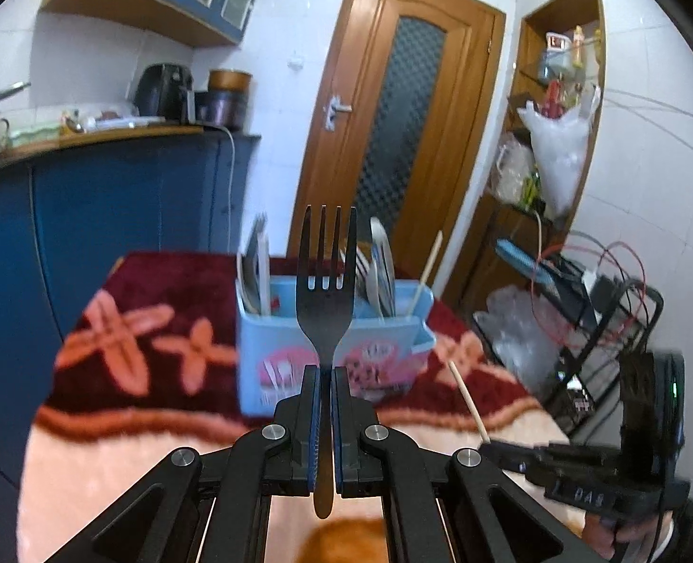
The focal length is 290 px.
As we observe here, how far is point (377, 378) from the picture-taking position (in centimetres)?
26.2

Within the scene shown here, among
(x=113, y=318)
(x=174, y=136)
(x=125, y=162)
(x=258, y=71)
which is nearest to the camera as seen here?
(x=113, y=318)

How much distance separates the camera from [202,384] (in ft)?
0.795

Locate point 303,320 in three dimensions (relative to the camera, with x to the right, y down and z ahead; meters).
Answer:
(-0.019, 0.017, 0.131)

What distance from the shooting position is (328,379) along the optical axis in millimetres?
115

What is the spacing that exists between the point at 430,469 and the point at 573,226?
0.881 metres

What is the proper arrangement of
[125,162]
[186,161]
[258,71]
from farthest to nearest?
[258,71], [186,161], [125,162]

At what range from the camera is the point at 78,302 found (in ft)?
1.629

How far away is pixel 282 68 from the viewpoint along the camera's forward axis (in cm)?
121.4

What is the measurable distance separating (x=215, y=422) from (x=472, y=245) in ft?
4.485

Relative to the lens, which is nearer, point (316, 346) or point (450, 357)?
point (316, 346)

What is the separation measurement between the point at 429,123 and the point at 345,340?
1418mm

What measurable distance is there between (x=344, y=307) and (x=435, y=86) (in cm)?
151.9

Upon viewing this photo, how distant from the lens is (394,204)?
1477mm

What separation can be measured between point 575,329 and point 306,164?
52.73 inches

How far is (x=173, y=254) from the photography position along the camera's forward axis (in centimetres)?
43.6

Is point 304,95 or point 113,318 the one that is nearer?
point 113,318

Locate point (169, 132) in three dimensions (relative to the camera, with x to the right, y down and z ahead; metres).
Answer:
(-0.495, -0.438, 0.649)

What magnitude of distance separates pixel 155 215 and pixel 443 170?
1313mm

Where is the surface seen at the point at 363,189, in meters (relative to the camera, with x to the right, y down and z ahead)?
(0.088, -0.464, 1.437)

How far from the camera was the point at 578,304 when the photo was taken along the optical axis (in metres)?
0.360

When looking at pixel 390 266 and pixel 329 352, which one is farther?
pixel 390 266

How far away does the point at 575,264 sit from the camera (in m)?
0.643
